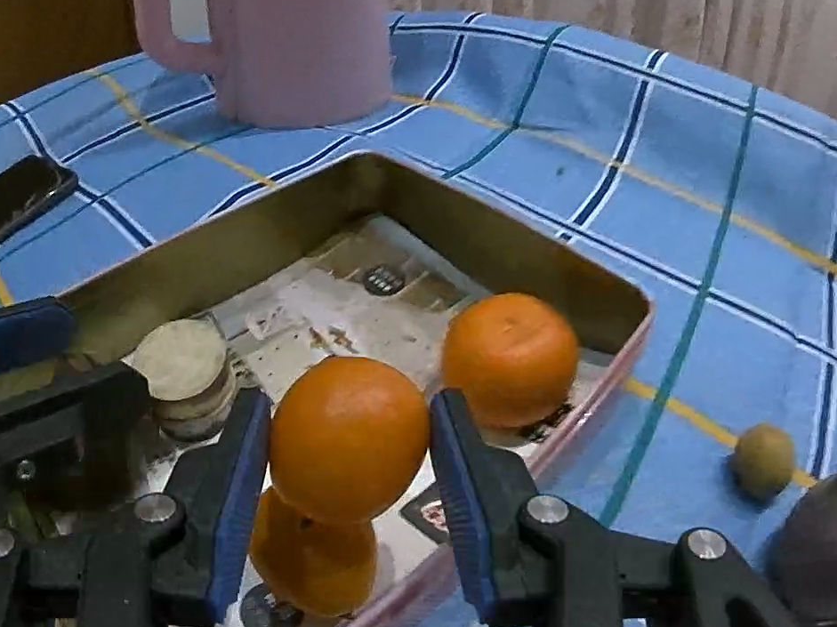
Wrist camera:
Prompt: If this photo were flipped top-to-bottom, which side of the orange at <350, 427> would the rounder greenish-brown fruit at <761, 459> be on: left or right? Answer in JSON.
Response: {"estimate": "right"}

Prompt: If a reach ended at the orange at <350, 427> instead of the rounder greenish-brown fruit at <761, 459>, which way must the arm go to fix it, right or left? Answer in JSON.
Response: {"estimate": "right"}

